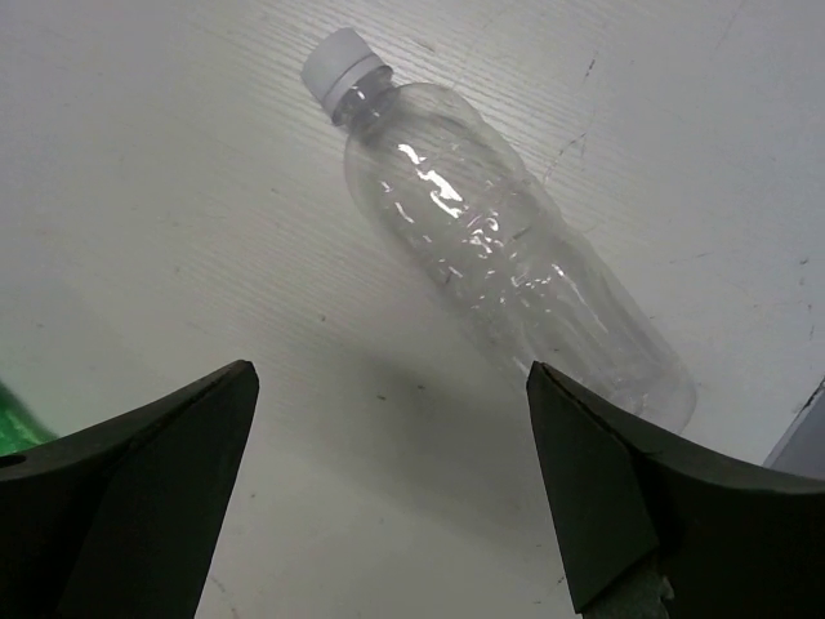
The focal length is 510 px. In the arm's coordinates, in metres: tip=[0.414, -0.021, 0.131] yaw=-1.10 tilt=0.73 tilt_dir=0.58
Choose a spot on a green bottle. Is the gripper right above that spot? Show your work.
Green bottle: pixel (21, 431)
Spot straight below the gripper: (421, 315)
Offset right in the picture ~ -0.238 m
Offset up in the picture ~ -0.074 m
Picture right, in the arm's axes = (cos(yaw), sin(yaw)) = (cos(-1.10), sin(-1.10)) = (0.454, -0.891)
Picture up, in the arm's axes = (-sin(yaw), cos(yaw)) = (0.891, 0.454)
Move = offset right * picture right + offset up * picture up = -0.238 * (0.454, -0.891) + (-0.074) * (0.891, 0.454) = (-0.174, 0.178) m
Goal = tip + move = (0.414, -0.021) + (-0.174, 0.178) = (0.240, 0.157) m
Distance to move = sqrt((-0.174)**2 + 0.178**2) = 0.249 m
Lined up (within 0.02 m)? 0.249 >= 0.02, so no
